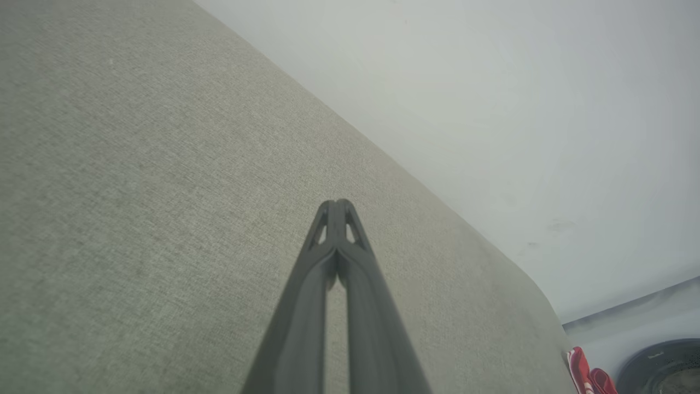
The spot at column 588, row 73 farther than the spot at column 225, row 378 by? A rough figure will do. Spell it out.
Thirty-nine centimetres.

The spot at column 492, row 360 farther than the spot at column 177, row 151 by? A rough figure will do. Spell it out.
Ten centimetres.

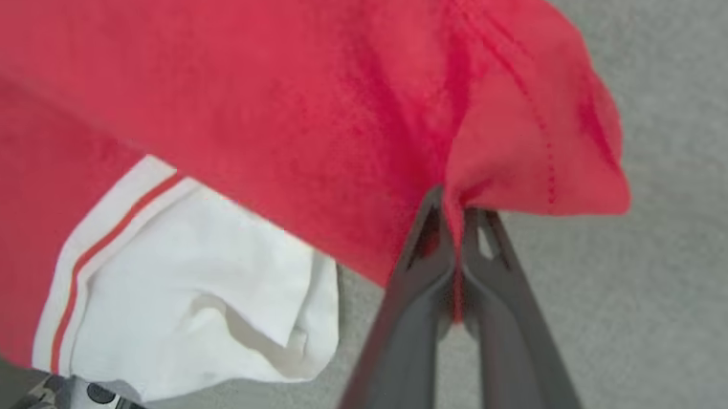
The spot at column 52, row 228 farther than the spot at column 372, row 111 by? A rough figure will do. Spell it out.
Five centimetres.

